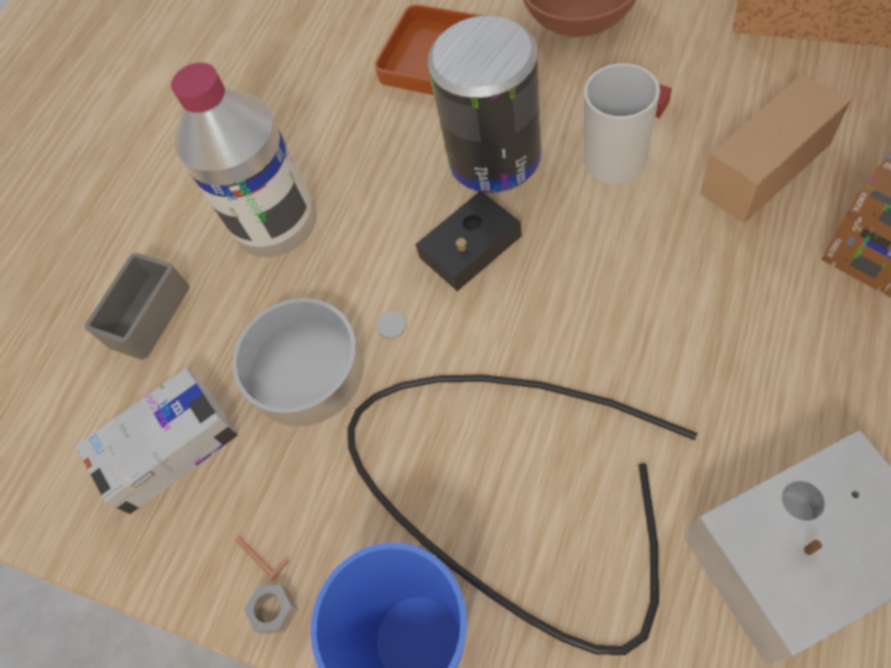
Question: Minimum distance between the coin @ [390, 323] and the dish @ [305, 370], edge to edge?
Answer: 1.6 centimeters

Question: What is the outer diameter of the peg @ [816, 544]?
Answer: 0.5 centimeters

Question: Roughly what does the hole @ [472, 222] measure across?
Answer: 1.5 centimeters

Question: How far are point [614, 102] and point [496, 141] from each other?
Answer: 10.3 centimeters

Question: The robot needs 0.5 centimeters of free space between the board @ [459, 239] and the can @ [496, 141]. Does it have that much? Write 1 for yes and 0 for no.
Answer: 1

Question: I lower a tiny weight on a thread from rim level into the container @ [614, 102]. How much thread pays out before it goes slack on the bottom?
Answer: 7.0 centimeters

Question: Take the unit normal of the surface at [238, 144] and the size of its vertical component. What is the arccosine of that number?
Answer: 54 deg

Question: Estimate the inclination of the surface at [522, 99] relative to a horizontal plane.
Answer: 90 deg

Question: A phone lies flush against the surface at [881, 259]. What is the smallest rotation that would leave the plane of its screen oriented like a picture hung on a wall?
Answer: 0 deg

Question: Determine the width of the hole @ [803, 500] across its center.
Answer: 2.1 centimeters

